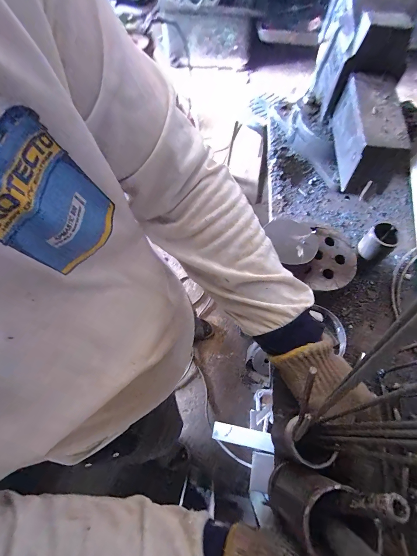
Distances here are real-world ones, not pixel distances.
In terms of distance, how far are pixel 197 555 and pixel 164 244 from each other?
275mm

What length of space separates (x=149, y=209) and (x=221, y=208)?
70 mm

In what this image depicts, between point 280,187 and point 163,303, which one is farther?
point 280,187

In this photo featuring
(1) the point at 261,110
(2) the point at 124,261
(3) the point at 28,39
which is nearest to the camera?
(3) the point at 28,39

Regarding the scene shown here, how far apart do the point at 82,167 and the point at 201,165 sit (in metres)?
0.102

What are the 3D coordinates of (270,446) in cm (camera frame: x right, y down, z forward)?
(20.1, 54.9, 82.3)

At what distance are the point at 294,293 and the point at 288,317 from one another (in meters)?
0.030

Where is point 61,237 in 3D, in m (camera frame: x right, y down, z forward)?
(-0.098, -0.026, 0.193)

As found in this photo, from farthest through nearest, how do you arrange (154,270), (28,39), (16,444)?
(154,270) > (16,444) > (28,39)

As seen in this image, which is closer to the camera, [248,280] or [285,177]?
[248,280]

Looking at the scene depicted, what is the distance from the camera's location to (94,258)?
232 mm

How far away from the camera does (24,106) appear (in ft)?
0.503

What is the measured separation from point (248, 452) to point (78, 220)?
3.170ft

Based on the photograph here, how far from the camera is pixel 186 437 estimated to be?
1.074 m

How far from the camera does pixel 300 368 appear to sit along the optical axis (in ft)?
0.791

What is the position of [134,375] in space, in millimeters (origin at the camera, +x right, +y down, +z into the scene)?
(-70, 95, 260)

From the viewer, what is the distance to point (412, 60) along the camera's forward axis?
1.939 m

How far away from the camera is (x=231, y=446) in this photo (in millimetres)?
915

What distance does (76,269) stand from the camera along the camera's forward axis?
221 millimetres

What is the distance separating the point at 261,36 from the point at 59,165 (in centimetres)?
259.2

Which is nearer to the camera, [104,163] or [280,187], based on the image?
[104,163]

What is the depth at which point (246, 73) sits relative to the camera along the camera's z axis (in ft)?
7.114

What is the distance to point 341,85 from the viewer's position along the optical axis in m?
0.441
